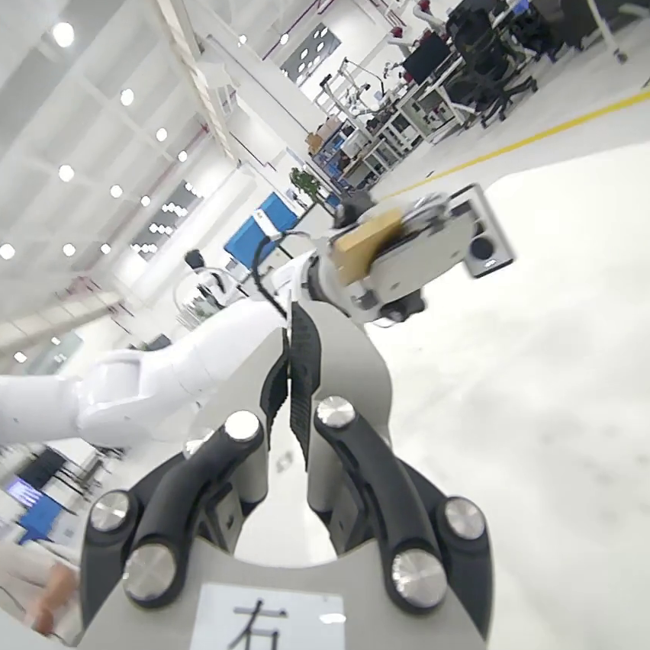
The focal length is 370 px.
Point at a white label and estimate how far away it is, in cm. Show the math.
Position in the image: (251, 633)
Opposite edges: (194, 628), (344, 642)
Apparent span = √((344 − 194)² + (642 − 628)²) = 151 px
True span ≈ 2.7 cm
Depth = focal length × true span / apparent span = 370 × 2.7 / 151 = 6.6 cm
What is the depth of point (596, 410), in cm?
24.7
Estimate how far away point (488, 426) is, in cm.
31.4
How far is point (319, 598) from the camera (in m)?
0.066
